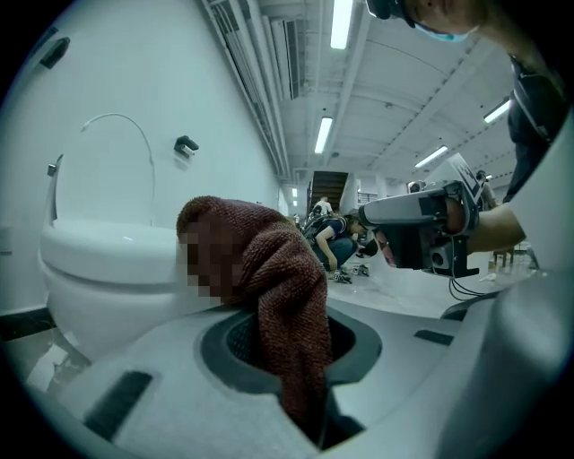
Estimate depth: pixel [282, 190]. I need it in metres. Leave out the unit. 5.31
Tell me the distance from the viewpoint to pixel [360, 198]. I need it in metres. Leave out the unit. 4.43
Depth to pixel [174, 154], please. I need it in metres. Leave out the unit. 0.76
how far apart pixel [246, 158] and pixel [268, 105]
I need it in metres. Leave out the unit. 0.99
